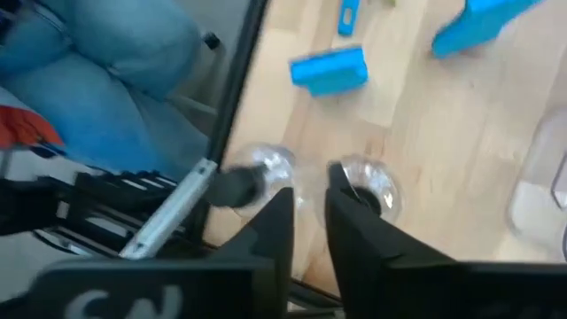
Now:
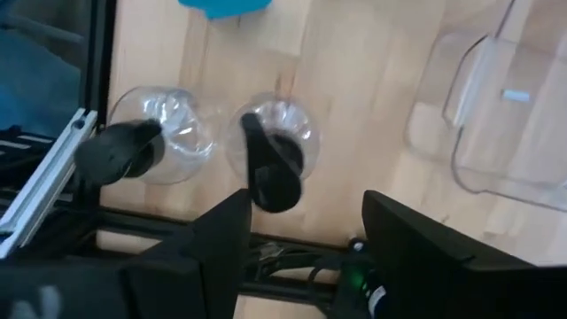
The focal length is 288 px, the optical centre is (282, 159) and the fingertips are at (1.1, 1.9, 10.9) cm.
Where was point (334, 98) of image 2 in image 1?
[424, 169]
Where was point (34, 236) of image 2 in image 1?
[156, 252]
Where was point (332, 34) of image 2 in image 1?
[424, 110]
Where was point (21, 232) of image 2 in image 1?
[150, 246]
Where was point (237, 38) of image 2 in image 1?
[336, 112]
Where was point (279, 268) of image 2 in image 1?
out of view
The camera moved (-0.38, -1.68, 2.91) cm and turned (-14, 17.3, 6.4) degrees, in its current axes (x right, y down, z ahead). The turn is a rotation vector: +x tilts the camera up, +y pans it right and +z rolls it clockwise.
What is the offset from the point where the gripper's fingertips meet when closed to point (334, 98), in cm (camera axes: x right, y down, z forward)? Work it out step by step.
Same point in image 1: (424, 169)
Lens distortion: small
Corrected for the turn = (424, 169) rotated by (14, -17.3, -6.4) degrees = (326, 89)
Disparity in y = 89 - 98 = -9 px, too small to triangulate
Estimated depth ≈ 31.5 cm
Right of the camera = (x - centre x) * depth / focal length = (334 - 282) * 31.5 / 288 = 5.7 cm
Down from the camera = (y - centre y) * depth / focal length = (98 - 159) * 31.5 / 288 = -6.7 cm
Offset = (right, down, depth) - fingertips = (5.7, -6.7, 31.5) - (1.1, 1.9, 10.9) = (4.6, -8.6, 20.6) cm
Between the fingers? no
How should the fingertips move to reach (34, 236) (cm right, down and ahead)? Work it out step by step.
Same point in image 1: (156, 252)
Lens distortion: small
Corrected for the turn = (156, 252) rotated by (14, -17.3, -6.4) degrees = (55, 209)
Disparity in y = 209 - 236 = -27 px
Pixels from centre = 209 - 159 = 50 px
Depth = (focal length * move down - pixels from centre * move ahead) / disparity = (288 * (-1.68) - 50 * 2.91) / (-27) = (-483.84 - 145.5) / (-27) = -629.34 / (-27) = 23.3 cm
Right of the camera ≈ -20.3 cm
Down from the camera ≈ 6.3 cm
Offset = (right, down, depth) - fingertips = (-20.3, 6.3, 23.3) - (1.1, 1.9, 10.9) = (-21.4, 4.4, 12.4) cm
Between the fingers? no
